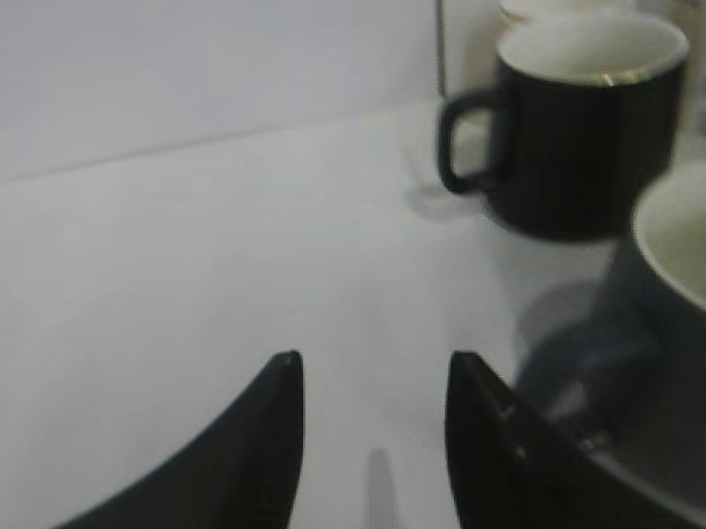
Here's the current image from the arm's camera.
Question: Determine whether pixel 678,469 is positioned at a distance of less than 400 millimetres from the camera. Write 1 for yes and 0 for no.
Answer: 1

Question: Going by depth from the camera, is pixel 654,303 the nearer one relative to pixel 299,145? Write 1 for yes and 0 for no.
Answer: 1

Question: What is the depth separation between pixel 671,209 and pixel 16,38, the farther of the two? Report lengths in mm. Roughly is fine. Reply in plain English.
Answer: About 175 millimetres.

